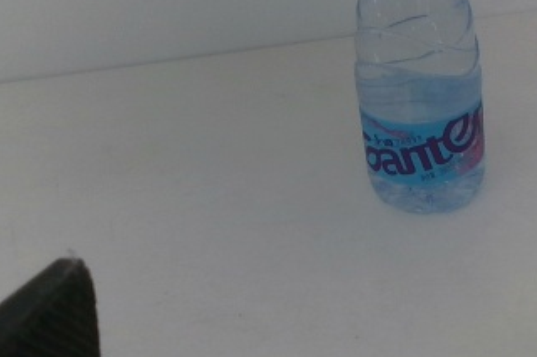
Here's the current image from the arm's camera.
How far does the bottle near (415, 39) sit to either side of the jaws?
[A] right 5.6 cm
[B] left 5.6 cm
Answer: [A] right 5.6 cm
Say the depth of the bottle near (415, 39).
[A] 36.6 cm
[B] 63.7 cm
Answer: [A] 36.6 cm
